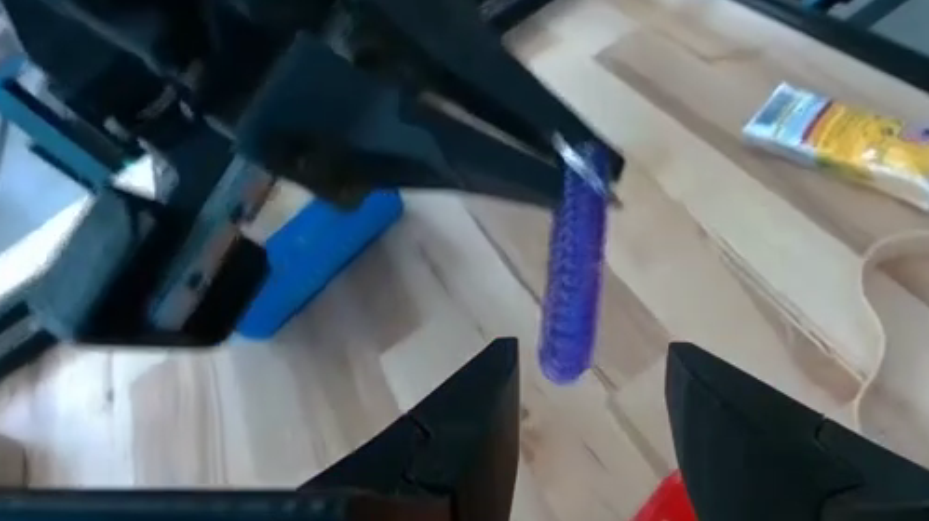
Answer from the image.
Prompt: To put the small packet located at (909, 159) dead centre, is aiming the camera a bit more to the left the correct fix?
a: yes
b: no
Response: b

Prompt: To line up the gripper with the small packet located at (909, 159), which way, right or left, should the small packet located at (909, 159) be moved in the camera's view?
a: right
b: left
Response: b

